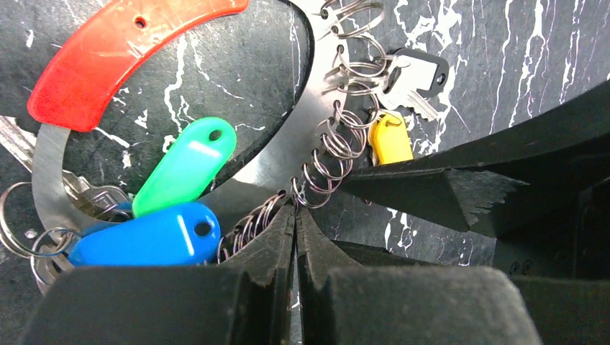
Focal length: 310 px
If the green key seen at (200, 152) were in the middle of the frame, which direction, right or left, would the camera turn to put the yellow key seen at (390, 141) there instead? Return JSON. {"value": "right"}
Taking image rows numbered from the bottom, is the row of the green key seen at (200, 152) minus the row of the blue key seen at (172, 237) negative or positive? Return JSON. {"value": "positive"}
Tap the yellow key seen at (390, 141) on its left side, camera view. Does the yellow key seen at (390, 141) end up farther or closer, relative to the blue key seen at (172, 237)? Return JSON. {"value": "farther"}
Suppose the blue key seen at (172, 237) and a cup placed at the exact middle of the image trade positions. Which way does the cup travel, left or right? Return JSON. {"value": "left"}
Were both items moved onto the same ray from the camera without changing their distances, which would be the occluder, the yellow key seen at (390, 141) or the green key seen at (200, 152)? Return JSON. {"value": "the green key"}
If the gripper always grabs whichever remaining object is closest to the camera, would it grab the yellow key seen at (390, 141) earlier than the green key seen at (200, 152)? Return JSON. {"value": "no"}
